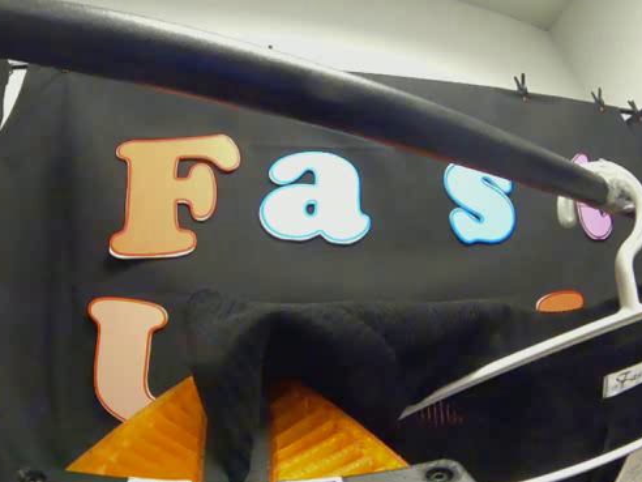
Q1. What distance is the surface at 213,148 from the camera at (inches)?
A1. 34.2

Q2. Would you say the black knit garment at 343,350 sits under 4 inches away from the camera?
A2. no

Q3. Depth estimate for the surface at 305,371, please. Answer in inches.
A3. 5.3

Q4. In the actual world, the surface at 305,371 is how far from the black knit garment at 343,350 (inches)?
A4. 0.6

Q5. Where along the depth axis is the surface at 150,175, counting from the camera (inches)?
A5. 32.6

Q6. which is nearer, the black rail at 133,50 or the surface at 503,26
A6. black rail at 133,50

